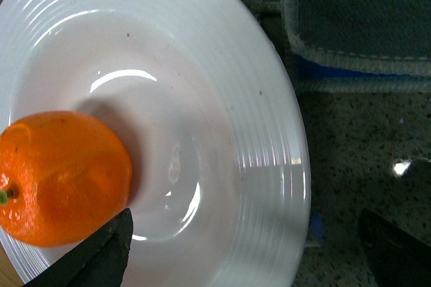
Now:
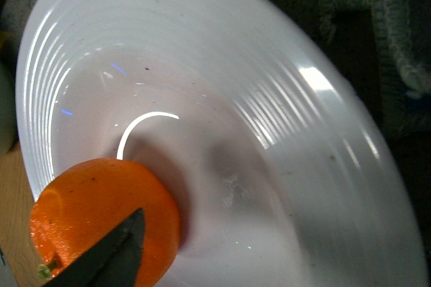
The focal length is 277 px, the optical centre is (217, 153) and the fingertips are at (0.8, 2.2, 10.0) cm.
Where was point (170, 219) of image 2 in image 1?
[125, 167]
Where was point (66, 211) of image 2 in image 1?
[34, 140]
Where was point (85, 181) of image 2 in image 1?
[55, 120]
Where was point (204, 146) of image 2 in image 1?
[164, 109]
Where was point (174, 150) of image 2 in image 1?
[135, 114]
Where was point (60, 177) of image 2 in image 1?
[28, 116]
